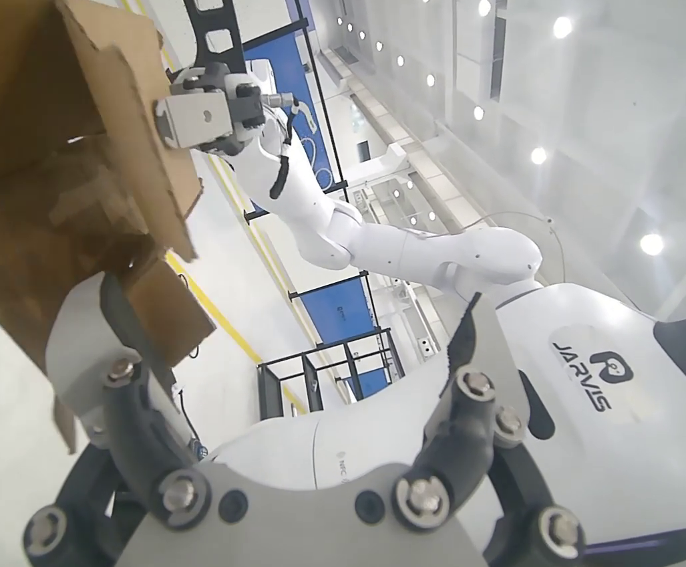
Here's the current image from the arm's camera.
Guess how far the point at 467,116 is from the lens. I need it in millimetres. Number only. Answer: 5103
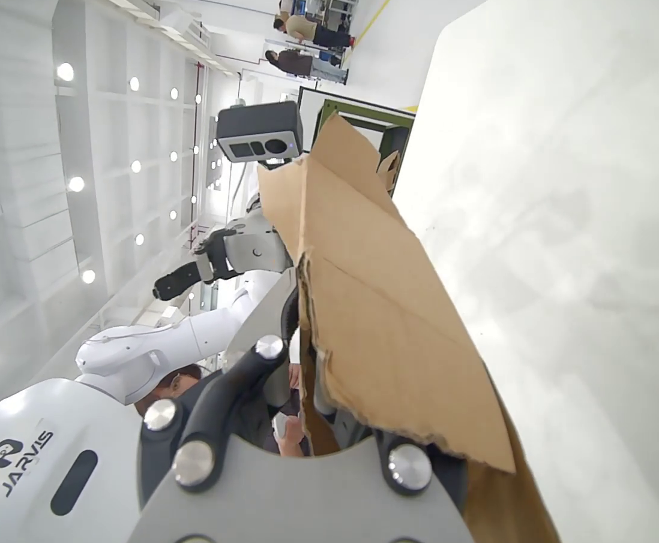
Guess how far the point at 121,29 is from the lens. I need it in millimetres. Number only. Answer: 4003
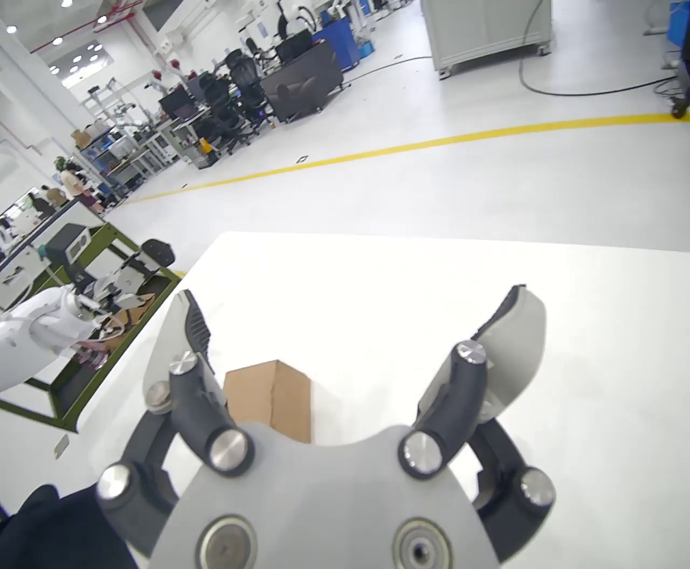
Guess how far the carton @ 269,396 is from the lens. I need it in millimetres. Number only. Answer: 286
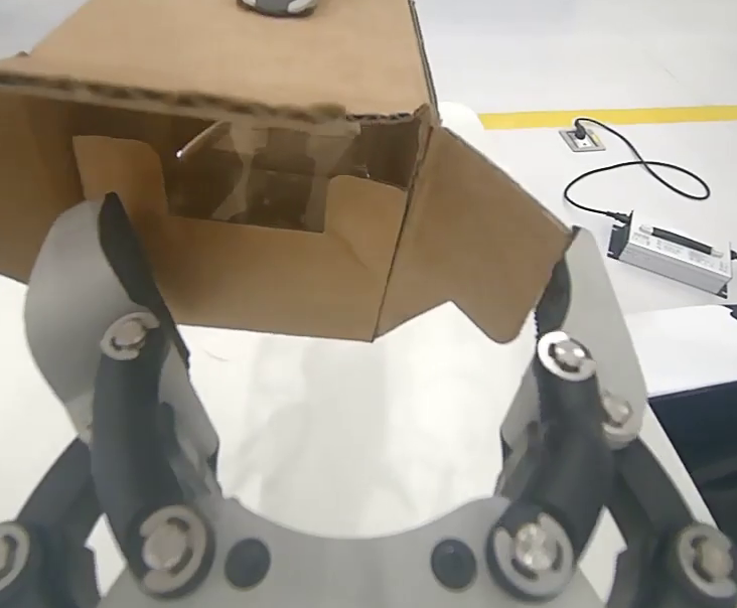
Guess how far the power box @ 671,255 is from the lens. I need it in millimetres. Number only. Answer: 1168
